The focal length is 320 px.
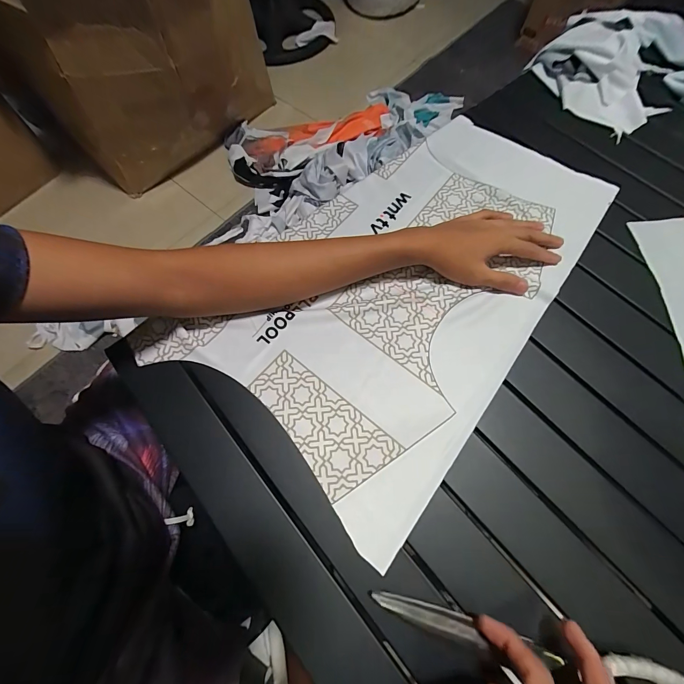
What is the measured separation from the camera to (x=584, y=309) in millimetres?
356

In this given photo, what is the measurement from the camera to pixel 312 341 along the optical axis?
0.340 meters

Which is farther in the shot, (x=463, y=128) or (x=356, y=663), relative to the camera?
(x=463, y=128)

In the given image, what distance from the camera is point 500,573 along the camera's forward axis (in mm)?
264

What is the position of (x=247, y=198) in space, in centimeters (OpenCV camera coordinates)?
(-28.9, -43.9, 98.8)

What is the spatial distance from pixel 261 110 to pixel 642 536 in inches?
55.53

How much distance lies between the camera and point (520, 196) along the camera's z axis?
40.8 cm

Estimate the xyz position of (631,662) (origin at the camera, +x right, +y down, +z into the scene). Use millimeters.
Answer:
(208, 231, 233)

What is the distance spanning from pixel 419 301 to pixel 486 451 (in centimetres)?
16.3

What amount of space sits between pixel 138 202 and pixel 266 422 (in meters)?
1.032

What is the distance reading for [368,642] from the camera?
0.818 ft

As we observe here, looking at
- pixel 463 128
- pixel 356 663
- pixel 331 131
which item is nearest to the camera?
pixel 356 663

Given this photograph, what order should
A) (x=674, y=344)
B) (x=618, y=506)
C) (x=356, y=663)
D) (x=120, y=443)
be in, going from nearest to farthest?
(x=356, y=663) < (x=618, y=506) < (x=674, y=344) < (x=120, y=443)

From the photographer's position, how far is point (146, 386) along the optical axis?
327 millimetres

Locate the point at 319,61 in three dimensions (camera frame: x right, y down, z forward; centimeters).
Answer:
(-9.7, -118.9, 137.1)

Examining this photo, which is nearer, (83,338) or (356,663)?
(356,663)

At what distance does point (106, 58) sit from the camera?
2.230ft

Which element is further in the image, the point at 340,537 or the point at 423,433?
the point at 423,433

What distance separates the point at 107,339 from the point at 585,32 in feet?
3.655

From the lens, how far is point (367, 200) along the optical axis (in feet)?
1.332

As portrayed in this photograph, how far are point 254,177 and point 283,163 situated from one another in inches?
3.93

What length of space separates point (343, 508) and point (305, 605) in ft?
0.243

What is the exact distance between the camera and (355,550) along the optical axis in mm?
270
